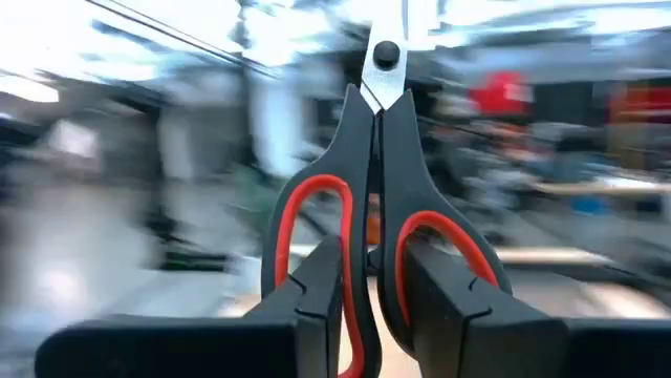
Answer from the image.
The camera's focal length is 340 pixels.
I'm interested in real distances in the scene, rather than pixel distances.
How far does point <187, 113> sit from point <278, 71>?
3.9 ft.
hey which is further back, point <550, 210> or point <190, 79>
Point <190, 79>.
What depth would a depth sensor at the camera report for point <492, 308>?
0.2 ft.
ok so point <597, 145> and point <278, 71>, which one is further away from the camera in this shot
Point <278, 71>.
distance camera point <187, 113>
13.1 ft.
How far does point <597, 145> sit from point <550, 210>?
3.1 ft.
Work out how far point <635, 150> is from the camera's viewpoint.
8.1 ft.
